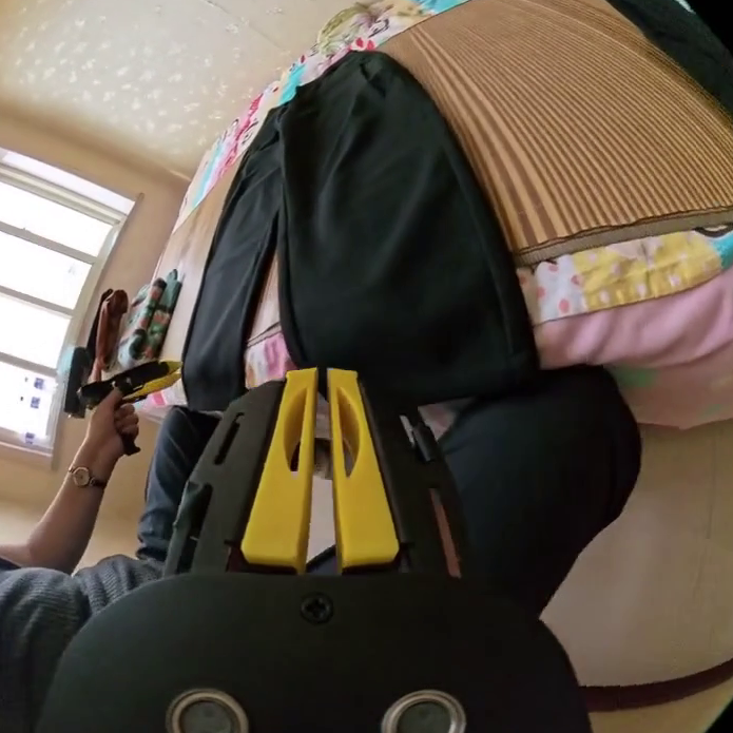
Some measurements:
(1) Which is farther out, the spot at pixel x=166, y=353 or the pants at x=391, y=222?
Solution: spot at pixel x=166, y=353
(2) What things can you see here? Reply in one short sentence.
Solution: I can see black pants, a brown striped mat, colorful bedding, a window, and a person holding a black and yellow gripper.
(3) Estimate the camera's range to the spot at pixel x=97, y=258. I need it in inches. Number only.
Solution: 54.7
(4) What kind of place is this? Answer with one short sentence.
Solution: It looks like a bedroom with a bed beside a window.
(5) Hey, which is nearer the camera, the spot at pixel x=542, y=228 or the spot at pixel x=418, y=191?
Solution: spot at pixel x=542, y=228
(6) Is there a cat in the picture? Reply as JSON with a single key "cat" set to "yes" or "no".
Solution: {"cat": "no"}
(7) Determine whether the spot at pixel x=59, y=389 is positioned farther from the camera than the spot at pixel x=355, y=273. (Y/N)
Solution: Y.
